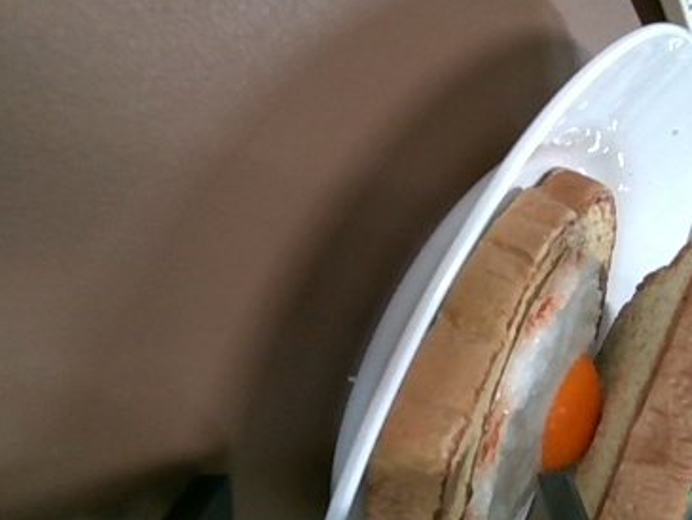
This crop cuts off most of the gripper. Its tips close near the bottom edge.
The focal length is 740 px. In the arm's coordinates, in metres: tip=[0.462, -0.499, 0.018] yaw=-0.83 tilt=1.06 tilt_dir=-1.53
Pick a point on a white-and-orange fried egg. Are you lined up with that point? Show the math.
White-and-orange fried egg: at (567, 407)
Going straight down, the gripper lands at: (381, 504)
Gap right in the picture ≈ 0.056 m
Gap up in the picture ≈ -0.012 m (as if seen from straight overhead; perspective puts the point's pixel above the landing spot)
Picture right, in the arm's axes = (cos(yaw), sin(yaw)) = (cos(-0.83), sin(-0.83)) = (0.675, -0.738)
Picture up, in the arm's axes = (-sin(yaw), cos(yaw)) = (0.738, 0.675)
Move = gap right × picture right + gap up × picture up = 0.056 × (0.675, -0.738) + (-0.012) × (0.738, 0.675) = (0.029, -0.049) m
Goal = tip + move = (0.462, -0.499) + (0.029, -0.049) = (0.491, -0.548) m
Distance to move = √(0.029² + (-0.049)²) = 0.057 m
Lined up (within 0.02 m)? 0.057 ≥ 0.02, so no
